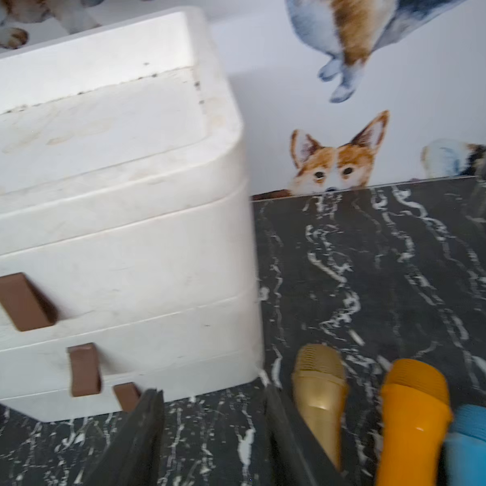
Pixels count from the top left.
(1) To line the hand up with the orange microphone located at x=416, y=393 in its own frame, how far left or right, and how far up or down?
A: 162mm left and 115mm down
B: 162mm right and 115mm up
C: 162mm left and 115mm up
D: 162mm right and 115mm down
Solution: D
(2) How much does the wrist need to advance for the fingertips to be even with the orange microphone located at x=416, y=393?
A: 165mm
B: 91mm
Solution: B
